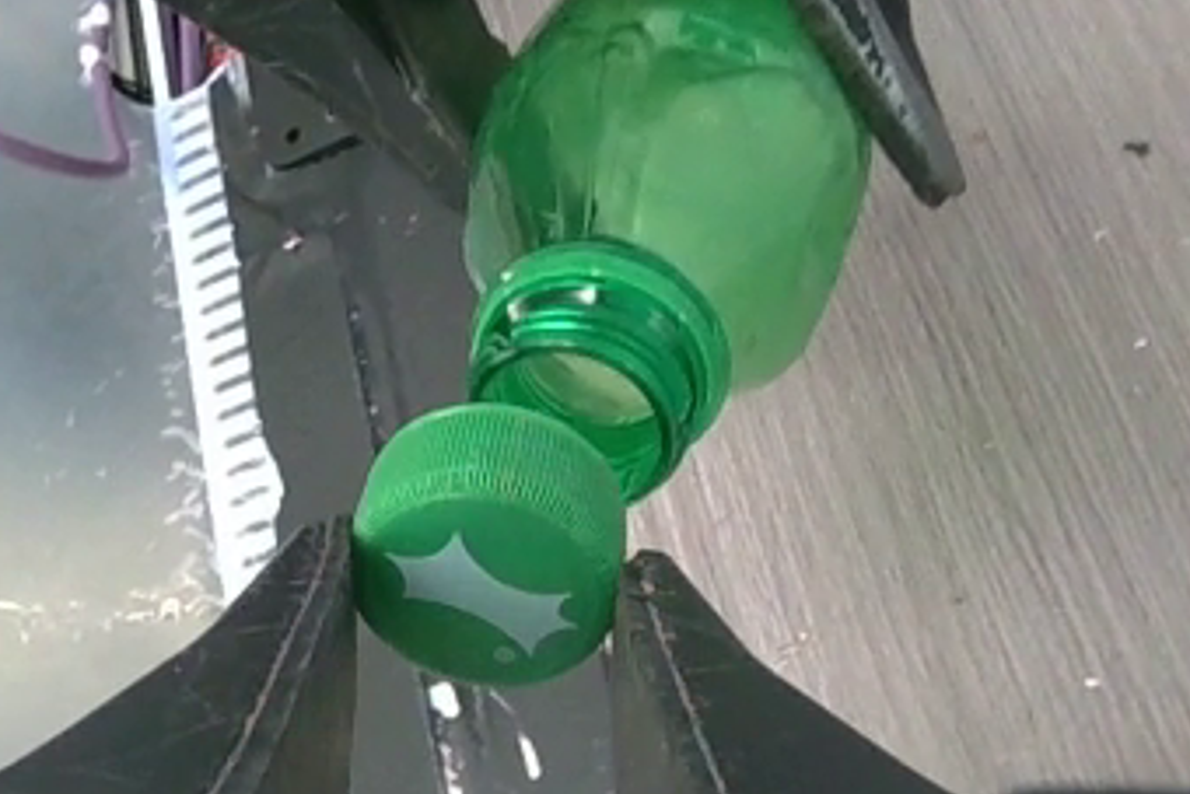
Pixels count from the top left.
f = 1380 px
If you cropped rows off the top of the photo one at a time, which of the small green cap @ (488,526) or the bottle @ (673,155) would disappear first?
the bottle
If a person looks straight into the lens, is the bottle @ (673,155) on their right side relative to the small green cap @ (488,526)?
no
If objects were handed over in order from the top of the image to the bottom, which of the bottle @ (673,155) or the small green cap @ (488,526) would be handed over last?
the small green cap
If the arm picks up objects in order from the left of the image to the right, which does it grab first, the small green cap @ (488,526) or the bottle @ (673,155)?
the small green cap
